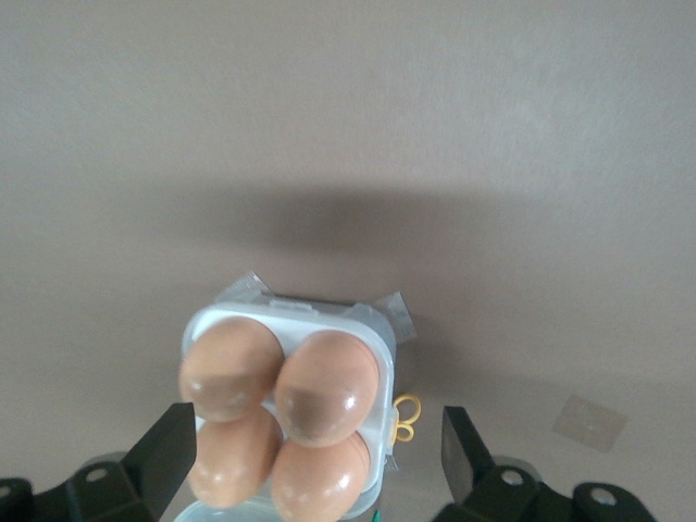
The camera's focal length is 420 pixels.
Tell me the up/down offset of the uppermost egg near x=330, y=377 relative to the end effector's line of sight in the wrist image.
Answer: 13 mm up in the wrist view.
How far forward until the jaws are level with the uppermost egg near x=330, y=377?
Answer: Looks like 7 mm.
